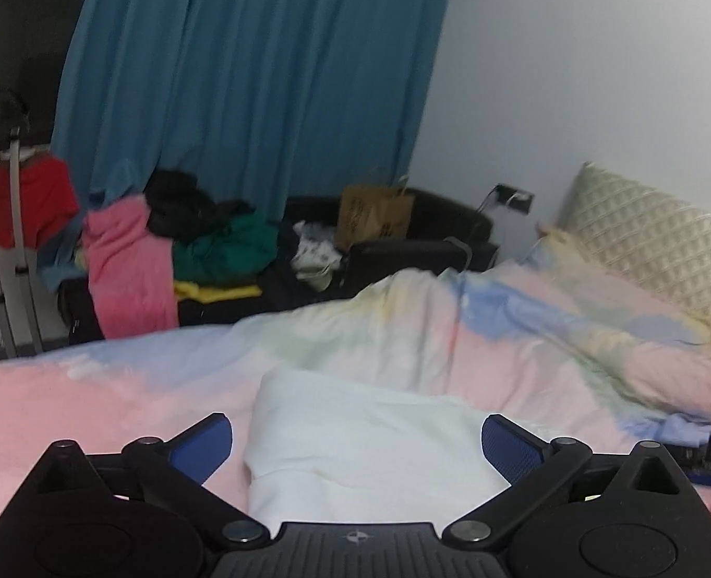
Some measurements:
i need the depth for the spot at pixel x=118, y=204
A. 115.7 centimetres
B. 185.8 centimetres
A
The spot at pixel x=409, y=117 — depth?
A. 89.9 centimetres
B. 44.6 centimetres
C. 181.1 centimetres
C
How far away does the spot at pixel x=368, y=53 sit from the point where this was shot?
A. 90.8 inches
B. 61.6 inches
B
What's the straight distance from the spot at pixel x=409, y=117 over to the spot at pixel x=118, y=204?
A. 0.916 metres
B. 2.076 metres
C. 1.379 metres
C
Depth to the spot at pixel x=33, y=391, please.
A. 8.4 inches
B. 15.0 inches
B
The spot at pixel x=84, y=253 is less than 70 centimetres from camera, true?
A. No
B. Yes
A
